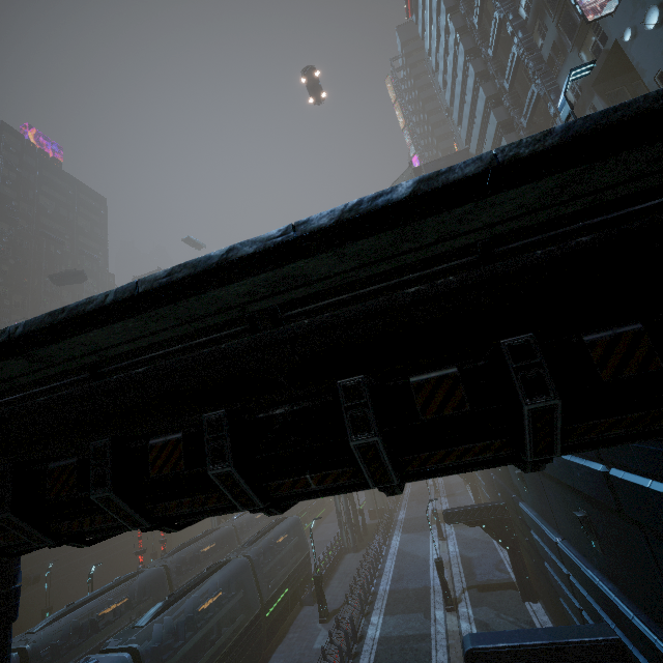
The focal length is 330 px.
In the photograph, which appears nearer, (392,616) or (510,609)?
(510,609)

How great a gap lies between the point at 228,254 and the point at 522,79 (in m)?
38.3

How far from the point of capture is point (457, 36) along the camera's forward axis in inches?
1299

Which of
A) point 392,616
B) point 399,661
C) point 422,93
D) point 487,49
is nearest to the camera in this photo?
point 399,661

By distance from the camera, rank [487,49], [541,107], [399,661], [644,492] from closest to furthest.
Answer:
[644,492] < [399,661] < [541,107] < [487,49]

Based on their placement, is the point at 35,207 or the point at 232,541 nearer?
the point at 232,541

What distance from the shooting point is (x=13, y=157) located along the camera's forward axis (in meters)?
47.8

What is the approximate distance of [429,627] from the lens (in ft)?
57.7

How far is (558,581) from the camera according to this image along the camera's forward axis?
476 inches

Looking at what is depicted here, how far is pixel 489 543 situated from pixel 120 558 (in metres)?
38.4

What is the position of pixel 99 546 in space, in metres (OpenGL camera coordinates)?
(-24.45, -22.70, -35.00)

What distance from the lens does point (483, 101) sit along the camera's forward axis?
30594 millimetres

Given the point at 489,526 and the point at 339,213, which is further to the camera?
the point at 489,526

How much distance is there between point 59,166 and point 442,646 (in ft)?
264

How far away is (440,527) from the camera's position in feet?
94.6

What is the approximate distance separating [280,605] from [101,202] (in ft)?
237

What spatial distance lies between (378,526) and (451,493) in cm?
1273

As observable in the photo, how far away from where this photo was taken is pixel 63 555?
3166cm

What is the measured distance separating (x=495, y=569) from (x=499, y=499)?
16.9 feet

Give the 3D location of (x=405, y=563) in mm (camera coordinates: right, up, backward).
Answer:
(5781, -18072, -25875)

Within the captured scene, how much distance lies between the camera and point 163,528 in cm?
379

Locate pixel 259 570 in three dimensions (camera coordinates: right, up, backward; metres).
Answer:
(-4.76, -15.78, -21.91)

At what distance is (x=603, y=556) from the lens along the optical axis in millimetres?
7965
